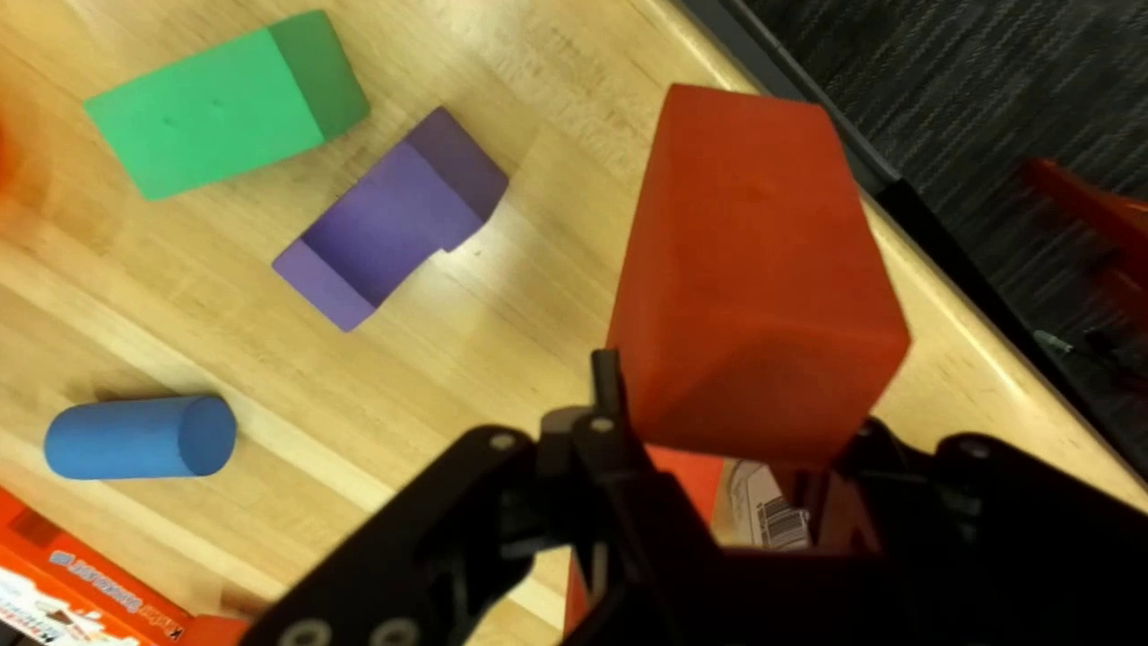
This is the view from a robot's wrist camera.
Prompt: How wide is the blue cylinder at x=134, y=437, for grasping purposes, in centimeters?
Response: 3.7 cm

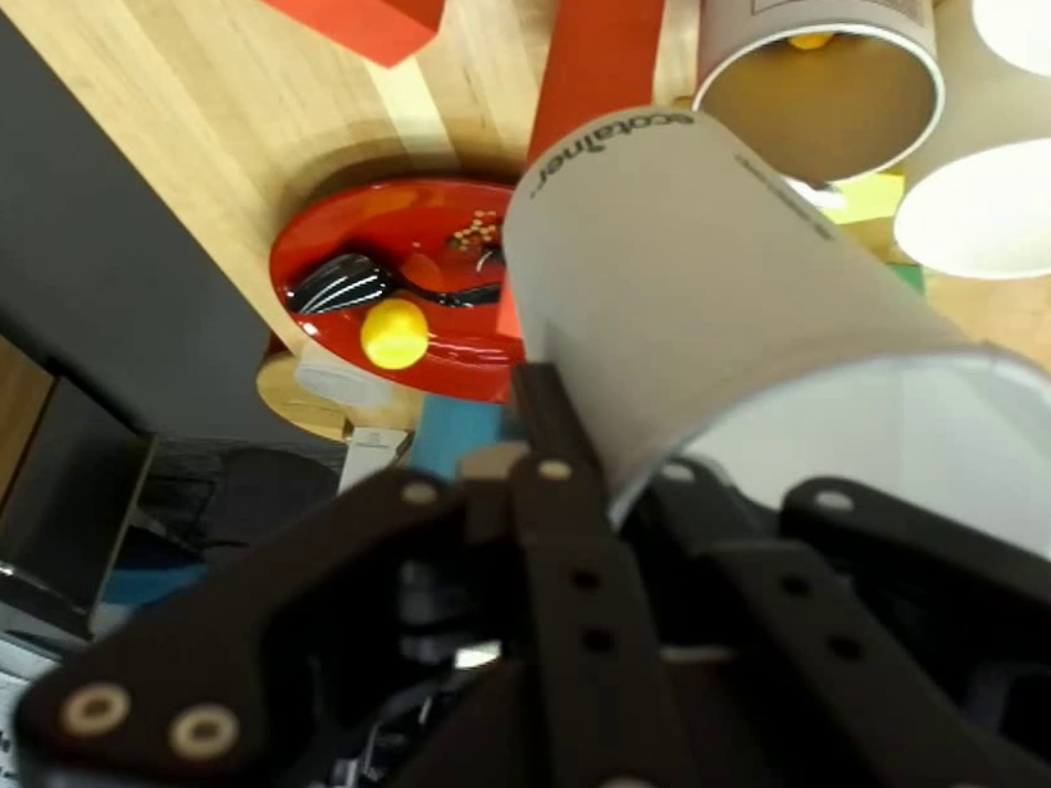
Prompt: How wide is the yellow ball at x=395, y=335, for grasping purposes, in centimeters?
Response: 4.5 cm

